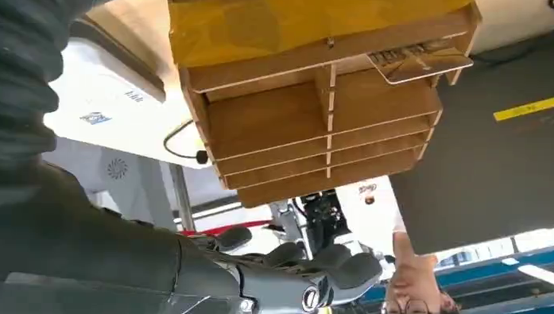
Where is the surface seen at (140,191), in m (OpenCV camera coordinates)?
(-0.574, 0.145, 1.462)

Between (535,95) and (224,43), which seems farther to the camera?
(535,95)

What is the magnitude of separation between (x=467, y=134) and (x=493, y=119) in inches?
1.57

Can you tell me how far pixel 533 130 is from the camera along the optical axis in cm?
40.8

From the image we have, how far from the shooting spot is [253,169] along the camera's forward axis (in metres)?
0.357

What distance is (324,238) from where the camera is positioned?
7.236 feet

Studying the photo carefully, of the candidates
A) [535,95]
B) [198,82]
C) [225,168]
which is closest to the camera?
[198,82]

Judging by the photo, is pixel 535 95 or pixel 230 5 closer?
pixel 230 5

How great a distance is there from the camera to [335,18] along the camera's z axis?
25.0 centimetres

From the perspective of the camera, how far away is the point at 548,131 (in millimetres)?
402

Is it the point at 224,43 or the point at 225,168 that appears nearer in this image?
the point at 224,43

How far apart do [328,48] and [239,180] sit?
0.545 feet

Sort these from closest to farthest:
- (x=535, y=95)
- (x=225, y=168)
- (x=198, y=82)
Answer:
(x=198, y=82) < (x=225, y=168) < (x=535, y=95)

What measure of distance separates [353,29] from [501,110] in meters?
0.301

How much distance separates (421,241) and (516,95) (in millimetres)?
237

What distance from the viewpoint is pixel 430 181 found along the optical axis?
1.356 feet

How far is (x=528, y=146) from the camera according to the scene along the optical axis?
0.400 metres

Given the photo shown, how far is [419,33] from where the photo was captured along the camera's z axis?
0.810ft

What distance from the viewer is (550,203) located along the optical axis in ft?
1.187

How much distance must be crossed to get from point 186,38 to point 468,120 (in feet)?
1.212

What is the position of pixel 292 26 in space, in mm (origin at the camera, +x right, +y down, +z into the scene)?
(11, -95, 252)

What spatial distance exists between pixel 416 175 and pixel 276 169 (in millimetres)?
186

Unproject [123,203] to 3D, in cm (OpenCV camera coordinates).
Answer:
(-64.4, 19.8, 146.2)
